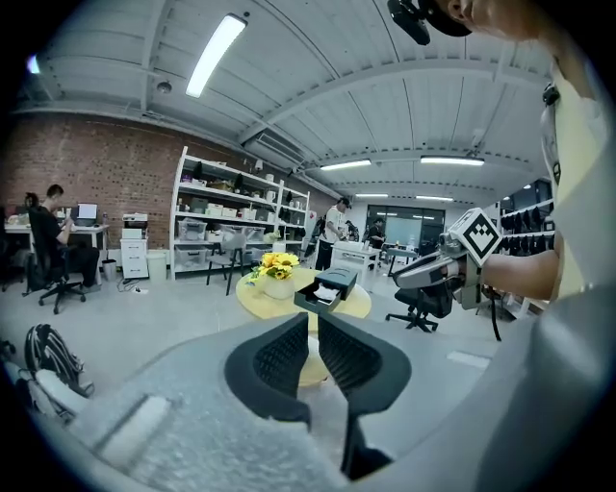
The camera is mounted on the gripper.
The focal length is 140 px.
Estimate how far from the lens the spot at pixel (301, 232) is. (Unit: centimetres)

~386 cm.

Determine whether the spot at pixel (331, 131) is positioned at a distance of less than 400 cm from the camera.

Yes.

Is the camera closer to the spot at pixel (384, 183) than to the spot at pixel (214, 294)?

No.

